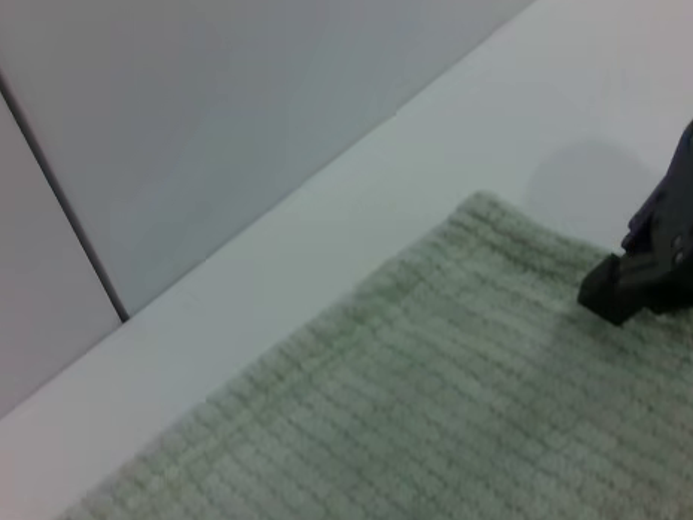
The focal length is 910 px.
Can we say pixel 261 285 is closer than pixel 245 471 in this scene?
No

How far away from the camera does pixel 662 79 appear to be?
484mm

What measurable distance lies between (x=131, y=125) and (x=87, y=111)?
0.077 feet

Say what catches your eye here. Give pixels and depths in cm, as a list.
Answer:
- grey panelled wall (197, 76): 39.8 cm
- towel (419, 462): 34.1 cm

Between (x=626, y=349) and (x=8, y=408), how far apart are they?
0.867 ft

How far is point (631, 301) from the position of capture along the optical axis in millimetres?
348

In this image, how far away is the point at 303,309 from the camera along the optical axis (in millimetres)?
411

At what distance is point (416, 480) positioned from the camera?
0.336 m

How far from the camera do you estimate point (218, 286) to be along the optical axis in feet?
1.428

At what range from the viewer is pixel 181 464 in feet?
1.170

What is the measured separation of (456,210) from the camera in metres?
0.426

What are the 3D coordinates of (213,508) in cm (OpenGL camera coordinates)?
(-5.0, -9.5, -34.1)

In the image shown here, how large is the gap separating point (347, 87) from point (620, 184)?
0.143 m

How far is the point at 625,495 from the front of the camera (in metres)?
0.318

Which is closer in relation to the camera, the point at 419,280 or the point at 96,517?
the point at 96,517

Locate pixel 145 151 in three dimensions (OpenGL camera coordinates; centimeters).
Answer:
(-8.8, 4.8, -39.6)

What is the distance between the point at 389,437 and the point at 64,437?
141 millimetres

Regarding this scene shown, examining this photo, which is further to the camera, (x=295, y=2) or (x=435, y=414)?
(x=295, y=2)
